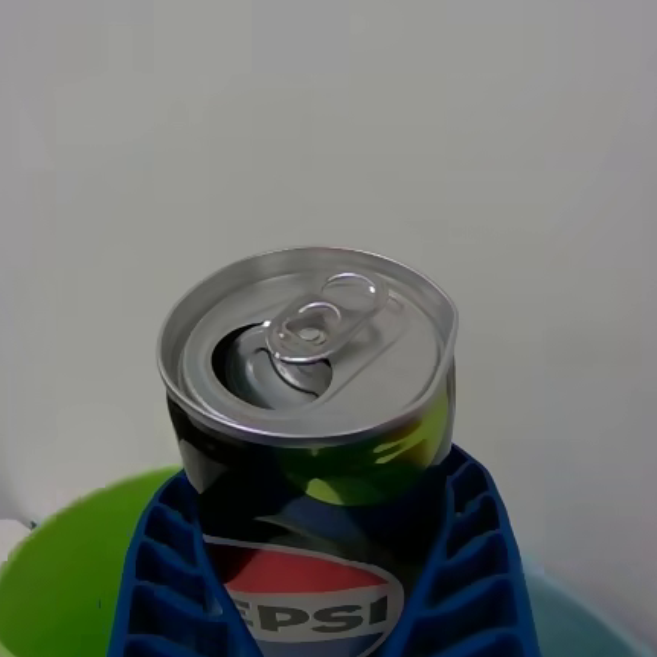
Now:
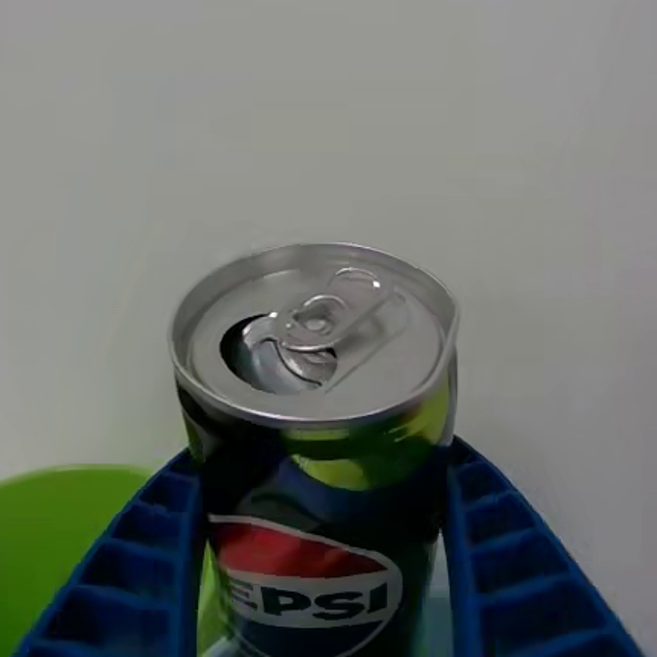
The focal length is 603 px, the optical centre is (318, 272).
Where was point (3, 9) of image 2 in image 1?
[130, 99]
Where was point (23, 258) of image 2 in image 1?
[144, 294]
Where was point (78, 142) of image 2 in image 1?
[188, 199]
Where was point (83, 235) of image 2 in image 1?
[192, 274]
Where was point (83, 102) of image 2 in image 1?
[191, 168]
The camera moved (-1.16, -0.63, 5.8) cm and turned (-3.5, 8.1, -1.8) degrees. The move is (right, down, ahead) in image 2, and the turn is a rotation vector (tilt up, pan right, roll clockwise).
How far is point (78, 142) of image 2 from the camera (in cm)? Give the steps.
In image 1: (188, 199)
Lens distortion: small
Without the rotation = (188, 199) rotated by (3.5, -8.1, 1.8) degrees = (97, 152)
Disparity in x = 97 - 78 = 19 px
Pixels from centre = 97 - 318 = -221 px
Depth = (focal length * move right - pixels from centre * move ahead) / disparity = (603 * (-1.16) - (-221) * 5.8) / 19 = (-699.48 - (-1281.8)) / 19 = 582.32 / 19 = 30.6 cm
